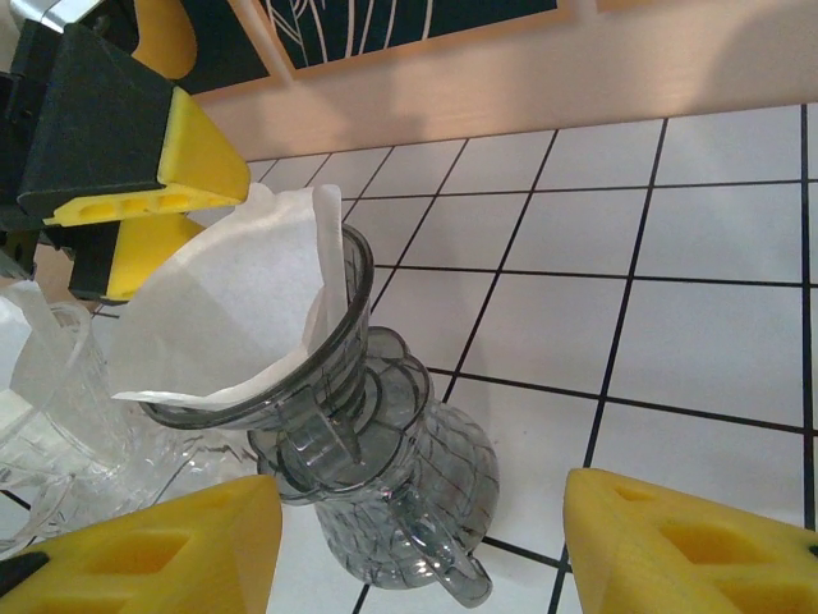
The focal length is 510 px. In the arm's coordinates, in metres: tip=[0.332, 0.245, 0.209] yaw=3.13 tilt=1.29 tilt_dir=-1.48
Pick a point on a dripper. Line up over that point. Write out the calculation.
Dripper: pixel (325, 370)
Going straight down, the gripper lands: below the image
Error right in the image ≈ -0.039 m
Error up in the image ≈ 0.060 m
Image right, in the arm's axes = (cos(yaw), sin(yaw)) = (cos(3.13), sin(3.13)) = (-1.000, 0.012)
Image up, in the arm's axes = (-sin(yaw), cos(yaw)) = (-0.012, -1.000)
Move = error right · image right + error up · image up = -0.039 · (-1.000, 0.012) + 0.060 · (-0.012, -1.000) = (0.038, -0.060) m
Target = tip + move = (0.332, 0.245) + (0.038, -0.060) = (0.370, 0.185) m
Length of the move = √(0.038² + (-0.060)²) = 0.071 m
Lined up to begin with (within 0.02 m)? 0.071 ≥ 0.02, so no
